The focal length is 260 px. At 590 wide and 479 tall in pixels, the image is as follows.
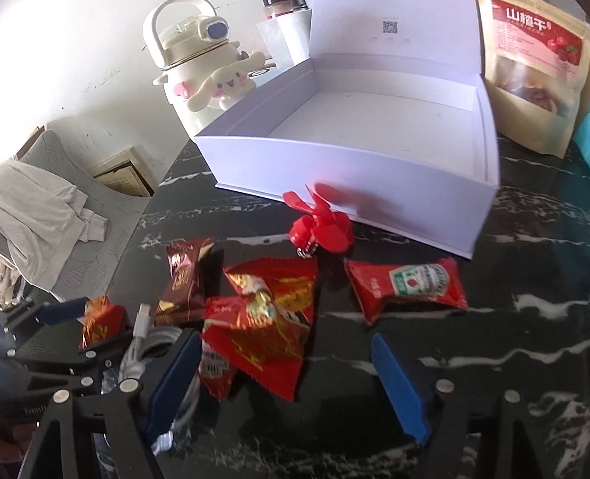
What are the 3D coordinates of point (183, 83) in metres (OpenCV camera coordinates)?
(-0.107, -0.157, 0.208)

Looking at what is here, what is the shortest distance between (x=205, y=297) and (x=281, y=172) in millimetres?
100

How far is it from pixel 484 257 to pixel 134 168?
930mm

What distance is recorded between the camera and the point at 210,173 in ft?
0.849

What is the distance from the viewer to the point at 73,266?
545 mm

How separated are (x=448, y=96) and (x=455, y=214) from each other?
0.214 meters

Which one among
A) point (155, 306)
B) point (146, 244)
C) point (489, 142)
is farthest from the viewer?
point (146, 244)

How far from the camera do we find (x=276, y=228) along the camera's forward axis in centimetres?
18.7

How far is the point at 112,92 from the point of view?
528 millimetres

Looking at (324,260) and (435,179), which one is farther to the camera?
(324,260)

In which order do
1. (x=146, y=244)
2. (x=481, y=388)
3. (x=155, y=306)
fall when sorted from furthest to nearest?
1. (x=146, y=244)
2. (x=155, y=306)
3. (x=481, y=388)

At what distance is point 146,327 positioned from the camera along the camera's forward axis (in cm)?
14.1

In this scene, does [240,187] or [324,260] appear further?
[240,187]

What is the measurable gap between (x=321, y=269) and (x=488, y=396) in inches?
4.92

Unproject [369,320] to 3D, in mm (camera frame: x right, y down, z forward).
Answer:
(39, 41, 126)

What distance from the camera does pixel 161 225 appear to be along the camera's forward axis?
0.750ft

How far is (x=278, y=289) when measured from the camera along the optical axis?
137mm

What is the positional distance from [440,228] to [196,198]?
21.0 centimetres

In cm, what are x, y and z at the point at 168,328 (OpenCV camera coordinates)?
(-8.3, 5.7, 14.9)

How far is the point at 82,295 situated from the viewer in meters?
0.529

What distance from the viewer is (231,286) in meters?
0.166

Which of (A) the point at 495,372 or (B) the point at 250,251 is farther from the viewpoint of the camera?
(B) the point at 250,251

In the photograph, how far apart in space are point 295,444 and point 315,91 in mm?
373
